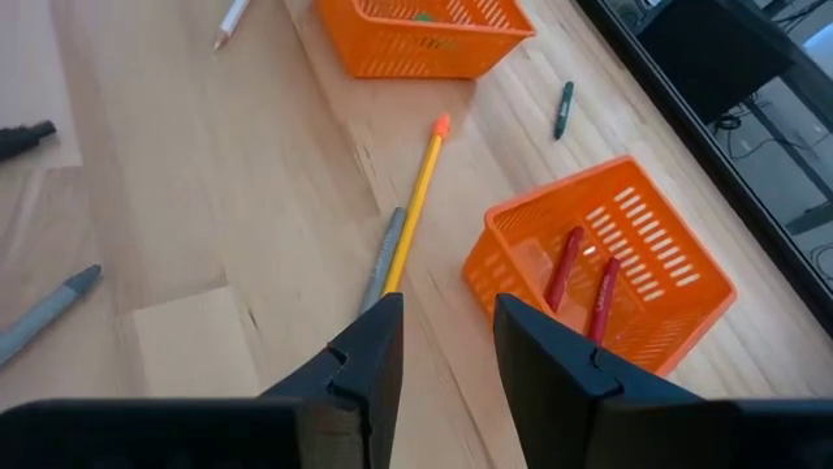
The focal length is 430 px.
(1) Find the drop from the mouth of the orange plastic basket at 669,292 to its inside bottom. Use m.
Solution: 0.06m
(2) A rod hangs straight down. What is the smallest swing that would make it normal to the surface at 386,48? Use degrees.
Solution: 79°
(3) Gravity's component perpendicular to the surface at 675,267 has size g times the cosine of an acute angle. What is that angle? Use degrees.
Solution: 78°
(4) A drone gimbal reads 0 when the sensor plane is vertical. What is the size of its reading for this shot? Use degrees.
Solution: 52°
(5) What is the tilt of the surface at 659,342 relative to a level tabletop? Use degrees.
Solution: 82°
